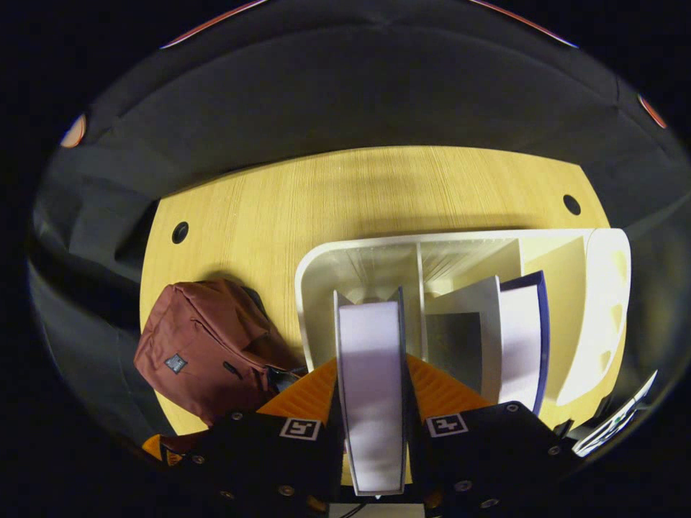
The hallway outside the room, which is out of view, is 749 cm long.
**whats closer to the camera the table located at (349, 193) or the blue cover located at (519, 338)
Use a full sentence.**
In this photo, of the table located at (349, 193) and the blue cover located at (519, 338), the one closer to the camera is the blue cover.

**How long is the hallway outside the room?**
749 cm long.

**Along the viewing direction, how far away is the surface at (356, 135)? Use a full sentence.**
The distance between the lens and the surface at (356, 135) is 0.313 metres.

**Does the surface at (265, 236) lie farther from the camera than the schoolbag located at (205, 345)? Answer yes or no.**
yes

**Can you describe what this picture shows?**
A gripper with orange fingers holds a book or binder over a white divided organizer on a light wooden table, with a dark red bag to the left and dark fabric behind.

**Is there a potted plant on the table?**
No, there is no potted plant on the table.

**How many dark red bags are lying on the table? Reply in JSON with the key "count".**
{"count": 1}

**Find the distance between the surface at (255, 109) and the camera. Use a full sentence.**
Seen from the camera, the surface at (255, 109) lies at a depth of 0.220 metres.

